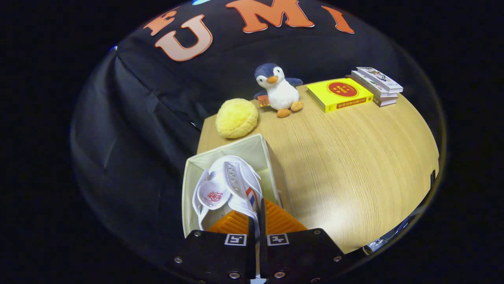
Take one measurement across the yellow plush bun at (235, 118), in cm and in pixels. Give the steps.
Actual size: about 15.0 cm
Edge pixels: (215, 118), (258, 118)
Size in the image = 258 - 215 = 43 px
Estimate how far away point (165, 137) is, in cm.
69.7
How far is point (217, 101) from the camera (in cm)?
76.4
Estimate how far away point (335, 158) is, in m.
0.312
